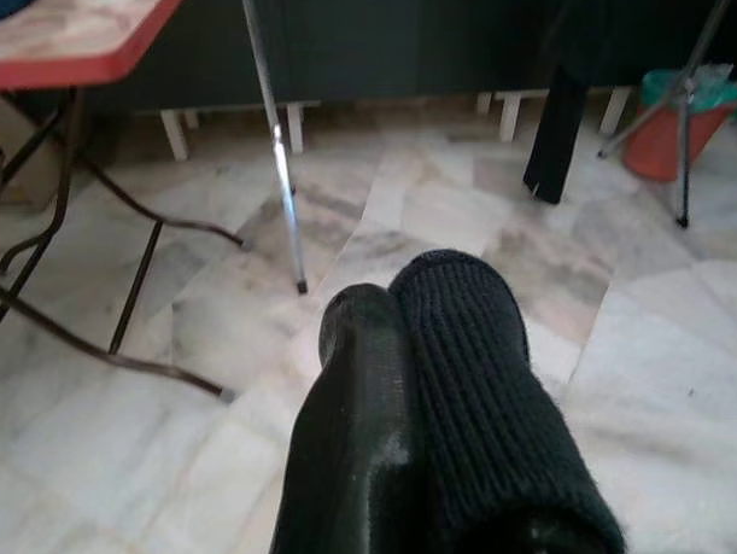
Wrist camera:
<question>Could you check if pixel (x=193, y=318) is closer to the camera than 52 centimetres?</question>
<answer>No</answer>
<question>What is the depth value of pixel (x=656, y=312)?</question>
<answer>108.0 centimetres</answer>
<question>Pixel (x=575, y=29) further away than pixel (x=676, y=256)?</question>
<answer>No</answer>
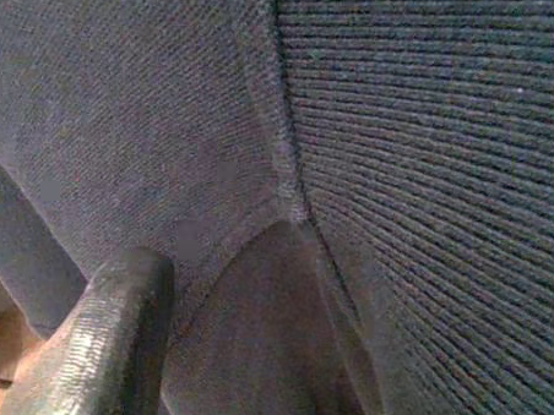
<question>Could you check if pixel (x=400, y=146) is closer to the camera than 4 centimetres?</question>
<answer>No</answer>
<question>What is the depth value of pixel (x=39, y=41)?</question>
<answer>9.2 centimetres</answer>
